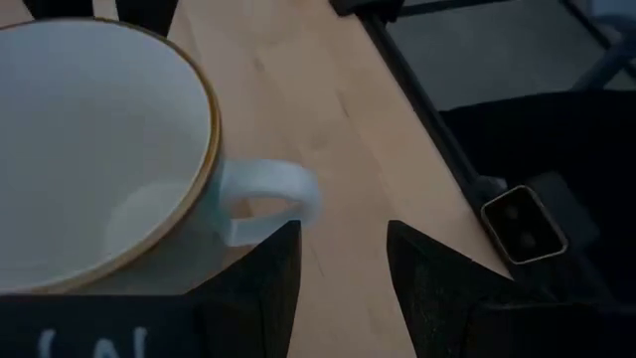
1. Would turning the camera to the left make the blue-patterned white mug at [120, 180] drift toward the edge of the frame?
A: yes B: no
B
2. Sorting the image centre and the blue-patterned white mug at [120, 180] by x descending, which comes first, the centre or the object?
A: the centre B: the object
A
